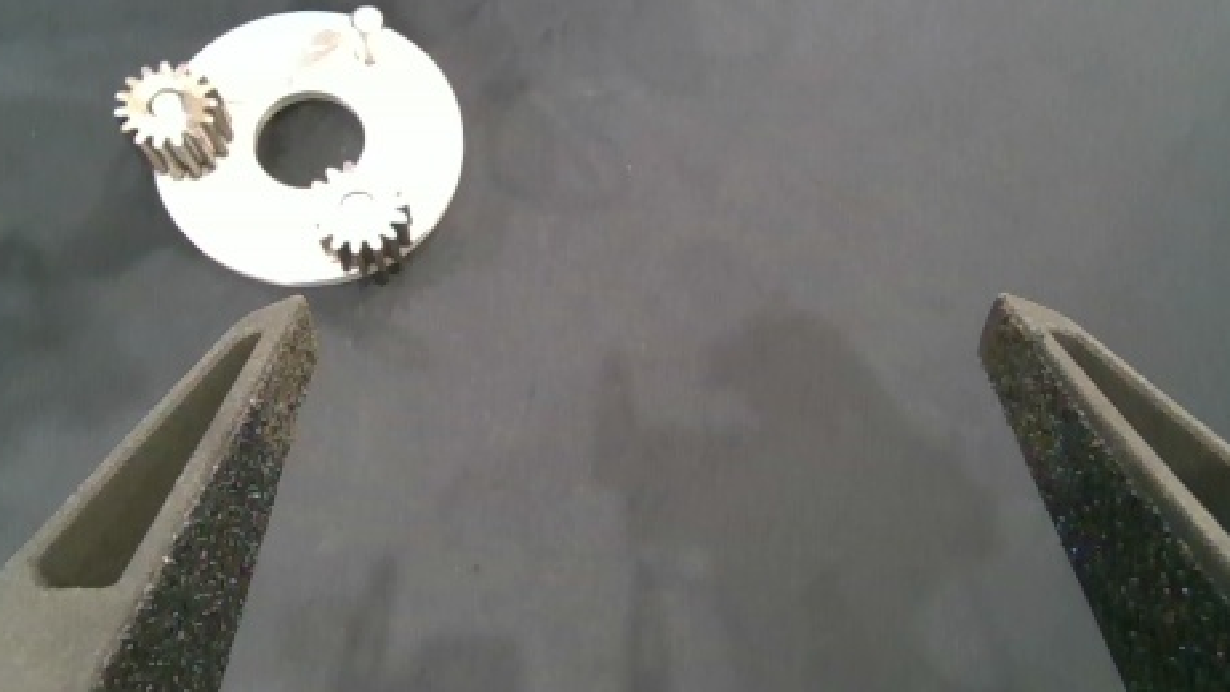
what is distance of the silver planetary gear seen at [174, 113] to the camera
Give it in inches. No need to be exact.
15 inches
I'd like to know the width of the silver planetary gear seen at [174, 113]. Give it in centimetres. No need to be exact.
5 centimetres
